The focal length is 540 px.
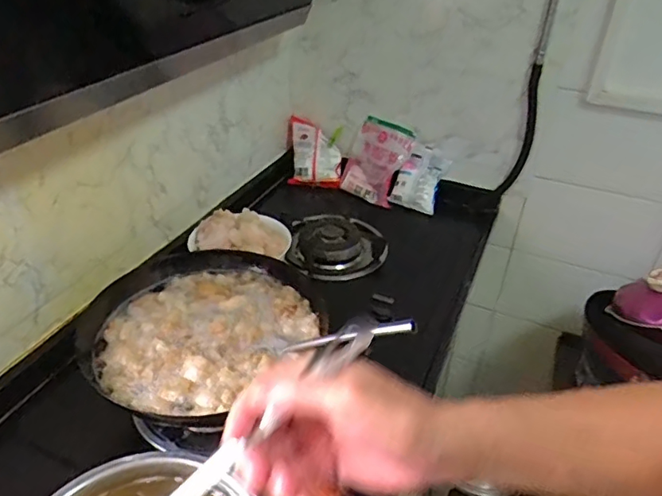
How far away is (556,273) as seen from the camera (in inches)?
58.61

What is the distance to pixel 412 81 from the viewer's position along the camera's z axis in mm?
1520

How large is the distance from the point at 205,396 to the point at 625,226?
1.143 m

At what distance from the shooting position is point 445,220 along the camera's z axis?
4.770ft

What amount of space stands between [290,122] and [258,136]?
7.32 inches

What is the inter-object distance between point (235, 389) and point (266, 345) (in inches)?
3.47

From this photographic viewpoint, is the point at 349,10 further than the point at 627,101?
Yes

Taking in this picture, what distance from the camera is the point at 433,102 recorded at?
1556 mm

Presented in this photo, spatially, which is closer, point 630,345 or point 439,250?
point 630,345

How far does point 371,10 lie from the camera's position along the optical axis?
140.0 centimetres

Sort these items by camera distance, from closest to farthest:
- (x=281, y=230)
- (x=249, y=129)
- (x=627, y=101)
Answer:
1. (x=281, y=230)
2. (x=627, y=101)
3. (x=249, y=129)

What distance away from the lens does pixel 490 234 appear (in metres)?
1.487

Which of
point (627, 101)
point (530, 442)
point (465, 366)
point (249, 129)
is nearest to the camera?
point (530, 442)

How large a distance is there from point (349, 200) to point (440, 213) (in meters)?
0.248

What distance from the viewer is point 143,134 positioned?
963 millimetres

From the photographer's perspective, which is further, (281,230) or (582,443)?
(281,230)

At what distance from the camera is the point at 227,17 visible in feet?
4.523

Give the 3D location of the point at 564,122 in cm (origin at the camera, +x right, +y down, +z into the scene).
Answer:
(54.8, -29.6, 125.0)

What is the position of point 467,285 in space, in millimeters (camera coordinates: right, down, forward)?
(406, 112, 1588)

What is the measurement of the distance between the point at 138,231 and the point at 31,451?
41.1 cm

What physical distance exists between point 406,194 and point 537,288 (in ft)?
1.612

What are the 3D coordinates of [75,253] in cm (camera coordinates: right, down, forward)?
(-41.0, 1.0, 86.2)

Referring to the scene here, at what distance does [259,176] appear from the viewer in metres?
1.518
